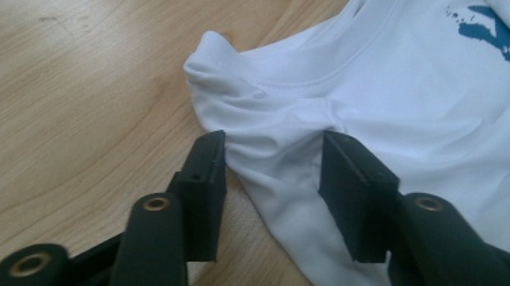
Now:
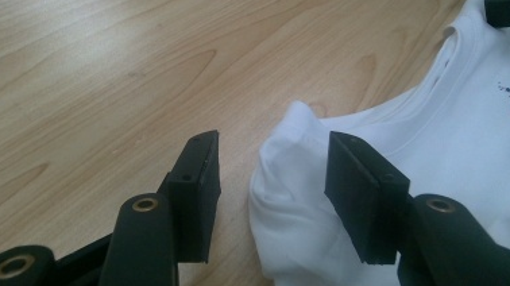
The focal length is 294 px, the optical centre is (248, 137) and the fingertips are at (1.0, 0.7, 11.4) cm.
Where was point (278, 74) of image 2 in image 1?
[189, 10]
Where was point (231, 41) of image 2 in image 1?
out of view
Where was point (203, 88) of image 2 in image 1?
[111, 26]
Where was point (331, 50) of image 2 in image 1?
out of view
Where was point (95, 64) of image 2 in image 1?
[9, 10]
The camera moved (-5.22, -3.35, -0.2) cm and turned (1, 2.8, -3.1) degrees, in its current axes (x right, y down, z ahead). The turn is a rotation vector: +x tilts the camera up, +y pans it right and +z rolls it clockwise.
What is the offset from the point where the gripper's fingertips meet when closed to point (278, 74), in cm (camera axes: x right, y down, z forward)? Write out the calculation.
In image 1: (189, 10)
Lens distortion: small
With the camera's turn undone = (189, 10) rotated by (-1, -2.8, 3.1) degrees = (181, 11)
Shift in x = 181 - 278 = -97 px
Pixels from centre = 181 - 248 = -67 px
Depth = (focal length × move right - pixels from centre × move ahead) / shift = (294 × (-5.22) - (-67) × (-0.2)) / (-97) = (-1534.68 - 13.4) / (-97) = -1548.08 / (-97) = 16.0 cm
Right of the camera = (x - centre x) × depth / focal length = (278 - 248) × 16.0 / 294 = 1.6 cm
Down from the camera = (y - centre y) × depth / focal length = (74 - 137) × 16.0 / 294 = -3.4 cm
Offset = (right, down, depth) - fingertips = (1.6, -3.4, 16.0) - (1.0, 0.7, 11.4) = (0.6, -4.1, 4.6) cm
Would the fingertips close on that exact spot? no
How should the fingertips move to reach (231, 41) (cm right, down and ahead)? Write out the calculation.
In image 1: out of view, so can't triangulate
Depth by eye ≈ 16.8 cm
Right of the camera = (x - centre x) × depth / focal length = (231 - 248) × 16.8 / 294 = -1.0 cm
Down from the camera = (y - centre y) × depth / focal length = (41 - 137) × 16.8 / 294 = -5.5 cm
Offset = (right, down, depth) - fingertips = (-1.0, -5.5, 16.8) - (1.0, 0.7, 11.4) = (-2.0, -6.2, 5.4) cm
Would the fingertips close on that exact spot? no
